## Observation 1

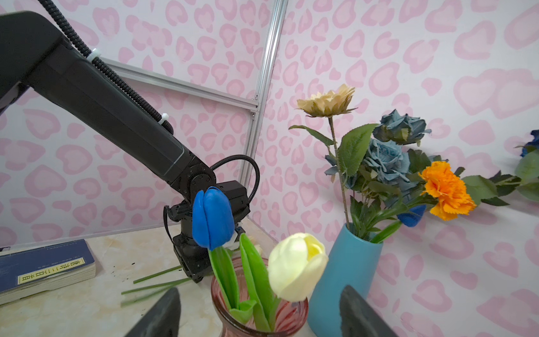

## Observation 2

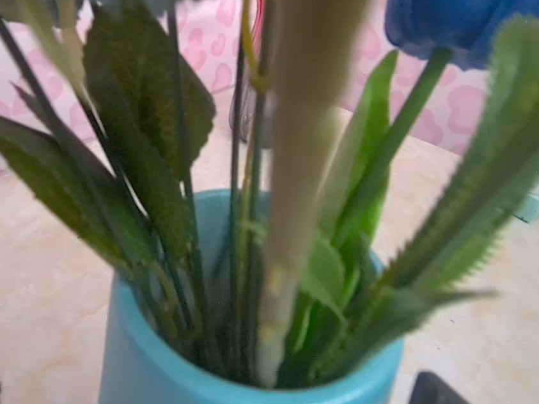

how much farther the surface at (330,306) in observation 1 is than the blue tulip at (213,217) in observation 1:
10.0 inches
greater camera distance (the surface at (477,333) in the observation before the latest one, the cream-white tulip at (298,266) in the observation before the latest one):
The surface at (477,333) in the observation before the latest one
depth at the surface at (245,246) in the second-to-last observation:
6.6 inches
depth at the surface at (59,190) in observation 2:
3.5 inches
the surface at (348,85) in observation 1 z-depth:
23.4 inches
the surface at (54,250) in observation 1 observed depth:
16.9 inches
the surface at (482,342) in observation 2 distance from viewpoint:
16.2 inches
